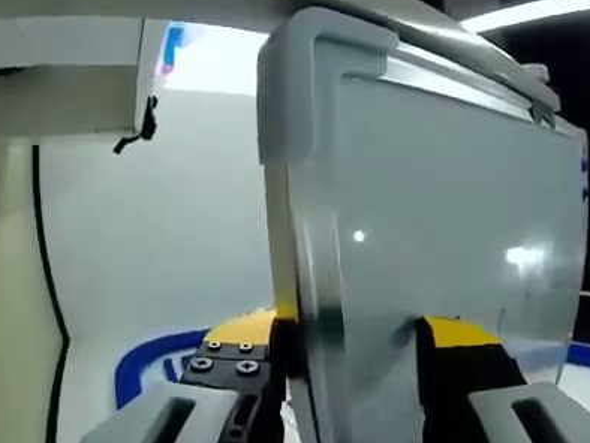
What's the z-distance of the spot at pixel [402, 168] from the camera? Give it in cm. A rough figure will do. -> 12 cm.
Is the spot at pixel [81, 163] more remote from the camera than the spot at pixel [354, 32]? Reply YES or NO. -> YES.
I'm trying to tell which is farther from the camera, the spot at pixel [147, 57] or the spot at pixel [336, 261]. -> The spot at pixel [147, 57].
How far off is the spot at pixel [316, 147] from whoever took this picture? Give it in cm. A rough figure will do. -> 10 cm.
